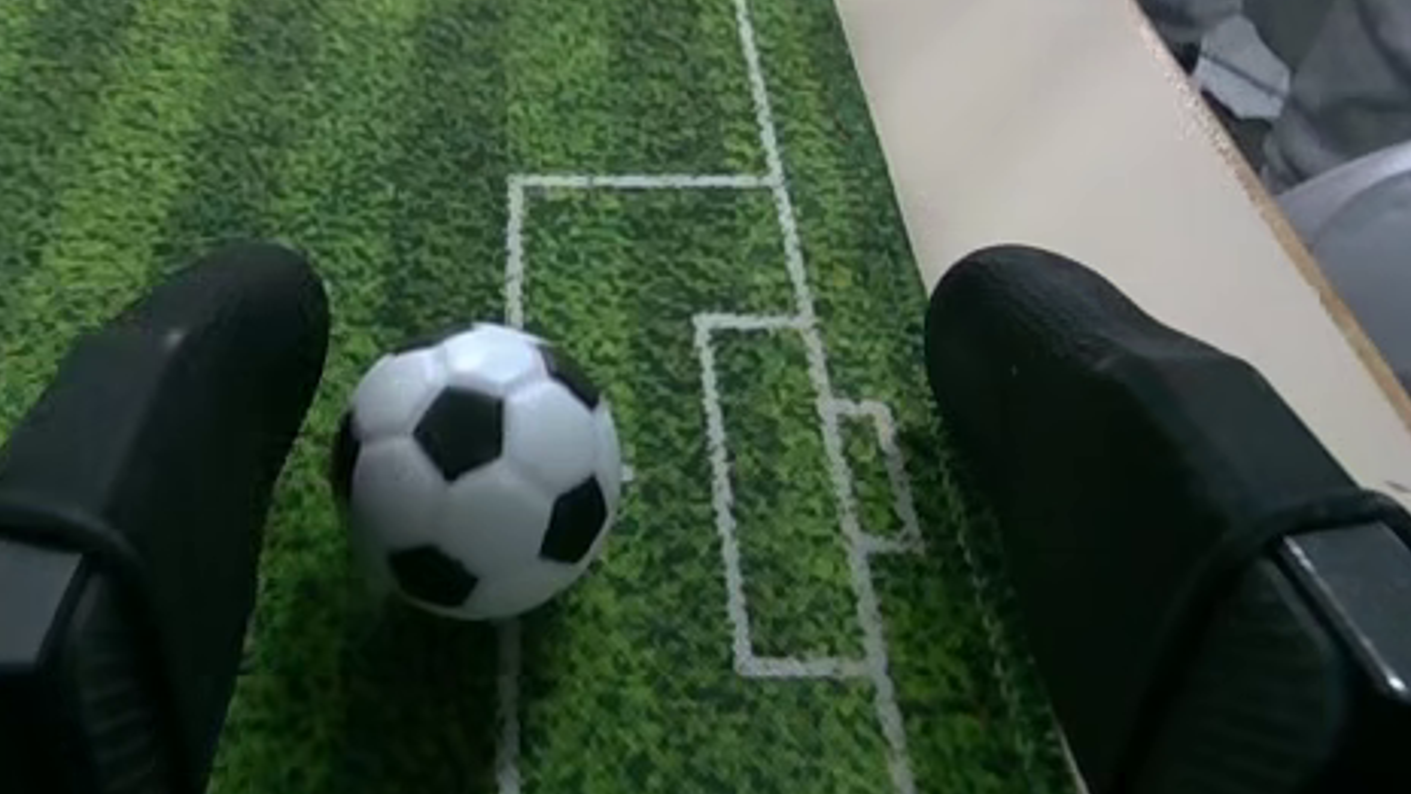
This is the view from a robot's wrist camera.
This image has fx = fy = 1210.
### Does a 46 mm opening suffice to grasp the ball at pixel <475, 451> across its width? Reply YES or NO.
YES.

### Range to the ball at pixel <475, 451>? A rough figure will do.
About 92 mm.

